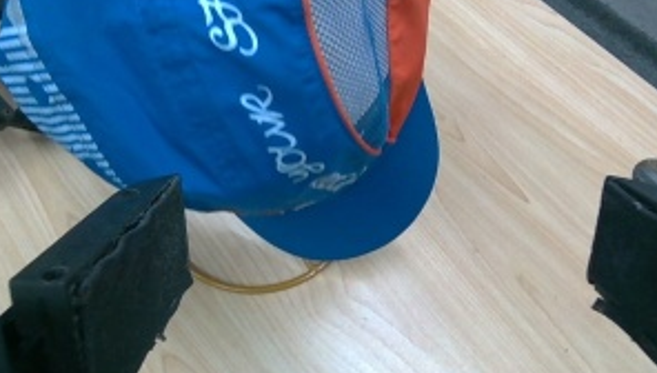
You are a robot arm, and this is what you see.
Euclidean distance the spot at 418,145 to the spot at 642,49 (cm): 130.9
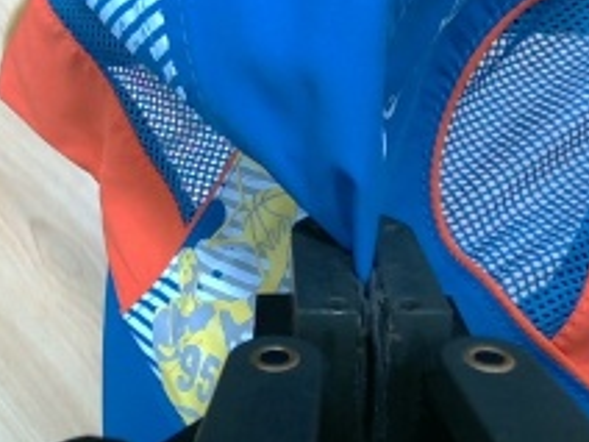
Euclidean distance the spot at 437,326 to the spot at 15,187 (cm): 34.5
